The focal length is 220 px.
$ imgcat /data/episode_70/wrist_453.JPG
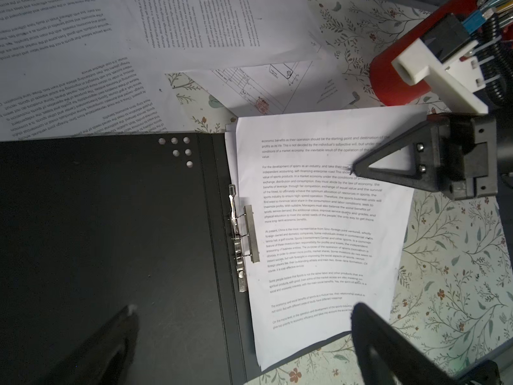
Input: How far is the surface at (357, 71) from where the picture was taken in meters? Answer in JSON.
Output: {"result_m": 0.416}
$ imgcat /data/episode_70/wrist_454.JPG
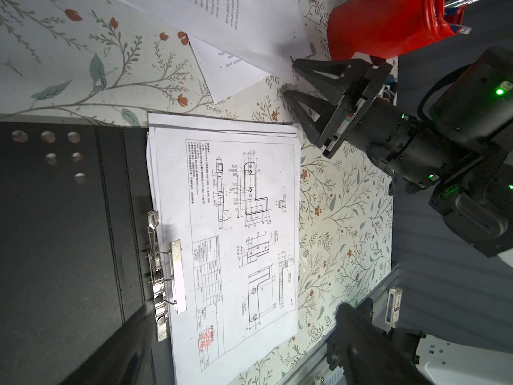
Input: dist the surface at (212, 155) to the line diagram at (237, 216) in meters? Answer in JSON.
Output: {"result_m": 0.078}
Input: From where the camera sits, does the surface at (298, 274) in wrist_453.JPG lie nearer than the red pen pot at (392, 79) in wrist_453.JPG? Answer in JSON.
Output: {"result": true}
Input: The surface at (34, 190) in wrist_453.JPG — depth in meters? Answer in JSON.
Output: {"result_m": 0.212}
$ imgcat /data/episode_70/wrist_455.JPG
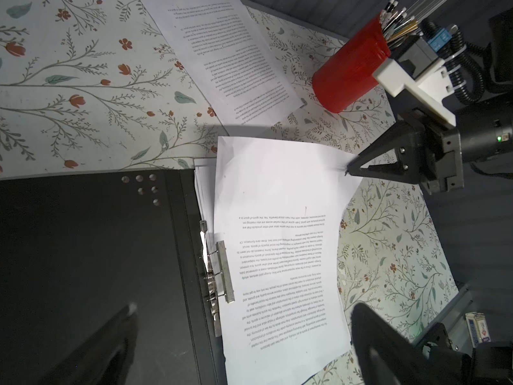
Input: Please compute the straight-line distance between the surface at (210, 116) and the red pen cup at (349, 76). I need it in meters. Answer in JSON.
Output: {"result_m": 0.292}
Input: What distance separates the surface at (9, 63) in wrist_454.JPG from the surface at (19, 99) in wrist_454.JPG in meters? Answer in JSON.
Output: {"result_m": 0.022}
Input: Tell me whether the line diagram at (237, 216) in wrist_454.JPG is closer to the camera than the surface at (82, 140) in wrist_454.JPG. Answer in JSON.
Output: {"result": false}
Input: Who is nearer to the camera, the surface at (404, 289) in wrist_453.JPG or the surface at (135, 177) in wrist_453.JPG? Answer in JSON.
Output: {"result": "surface at (135, 177) in wrist_453.JPG"}
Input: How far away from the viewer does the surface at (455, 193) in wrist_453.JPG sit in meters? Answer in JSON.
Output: {"result_m": 0.209}
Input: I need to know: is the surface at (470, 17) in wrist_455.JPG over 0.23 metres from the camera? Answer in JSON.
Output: {"result": true}
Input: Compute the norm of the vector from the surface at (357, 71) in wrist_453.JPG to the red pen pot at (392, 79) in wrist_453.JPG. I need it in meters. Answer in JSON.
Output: {"result_m": 0.061}
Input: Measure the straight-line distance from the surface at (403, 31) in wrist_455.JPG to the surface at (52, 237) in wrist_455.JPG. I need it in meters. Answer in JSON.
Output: {"result_m": 0.613}
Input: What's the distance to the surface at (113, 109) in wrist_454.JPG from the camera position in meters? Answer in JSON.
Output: {"result_m": 0.180}
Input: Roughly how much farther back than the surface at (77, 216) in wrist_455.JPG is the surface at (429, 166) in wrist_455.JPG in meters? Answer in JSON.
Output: {"result_m": 0.044}
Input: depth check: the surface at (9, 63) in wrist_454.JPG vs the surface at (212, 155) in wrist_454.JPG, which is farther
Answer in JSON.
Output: {"result": "surface at (212, 155) in wrist_454.JPG"}
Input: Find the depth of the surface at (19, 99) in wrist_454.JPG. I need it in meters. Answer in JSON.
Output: {"result_m": 0.143}
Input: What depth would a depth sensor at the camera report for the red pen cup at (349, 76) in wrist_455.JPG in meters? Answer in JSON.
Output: {"result_m": 0.436}
